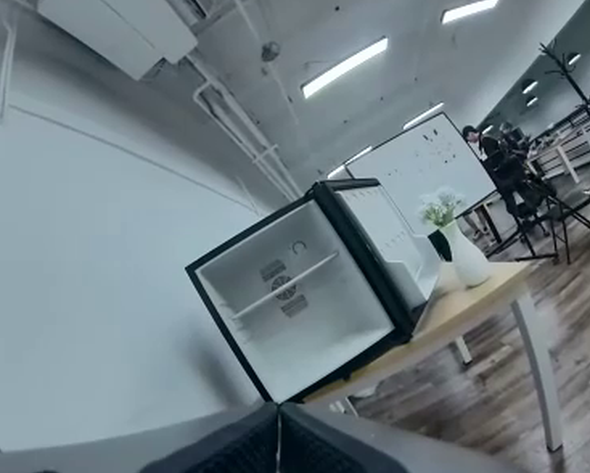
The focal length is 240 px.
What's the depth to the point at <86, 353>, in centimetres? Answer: 41 centimetres.
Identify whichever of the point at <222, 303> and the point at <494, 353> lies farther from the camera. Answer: The point at <494, 353>.
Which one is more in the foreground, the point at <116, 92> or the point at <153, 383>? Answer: The point at <153, 383>.
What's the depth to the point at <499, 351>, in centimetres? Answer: 121 centimetres.
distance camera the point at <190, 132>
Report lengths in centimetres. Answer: 264 centimetres.
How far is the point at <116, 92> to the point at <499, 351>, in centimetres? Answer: 344 centimetres.
